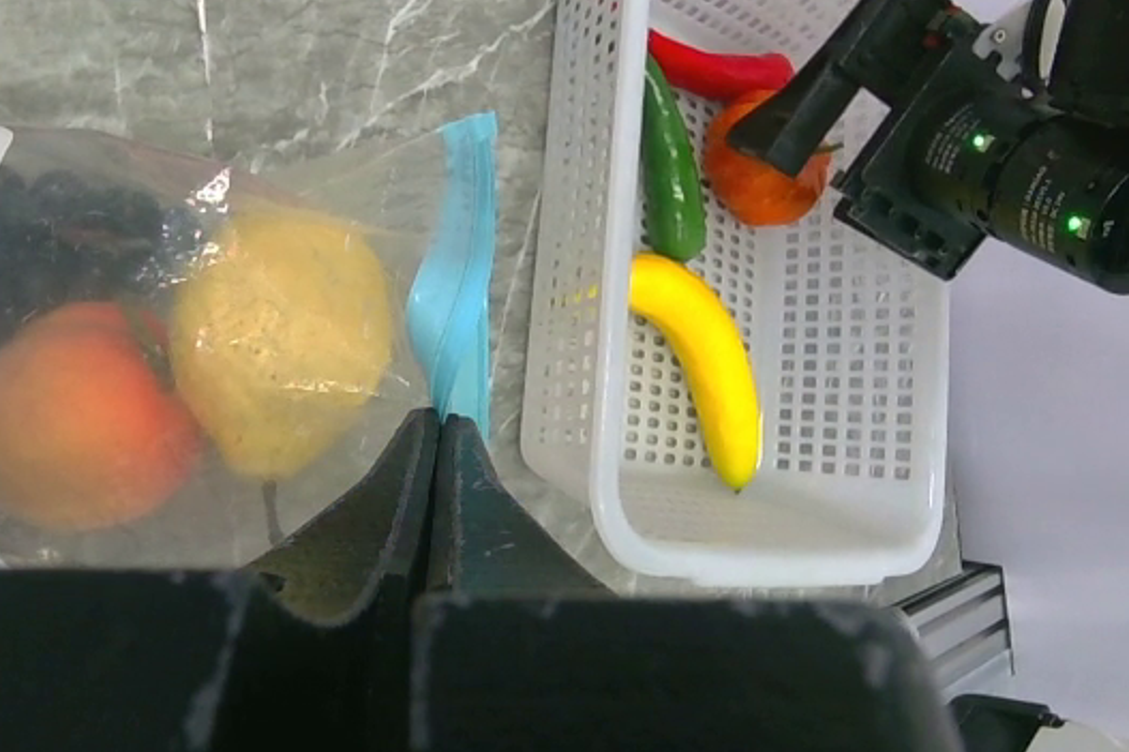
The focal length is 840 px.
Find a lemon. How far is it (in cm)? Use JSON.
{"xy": [279, 348], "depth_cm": 26.5}
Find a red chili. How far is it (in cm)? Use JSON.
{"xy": [718, 76], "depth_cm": 49.7}
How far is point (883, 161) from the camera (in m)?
0.378
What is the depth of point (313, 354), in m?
0.267
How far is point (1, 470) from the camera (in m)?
0.240
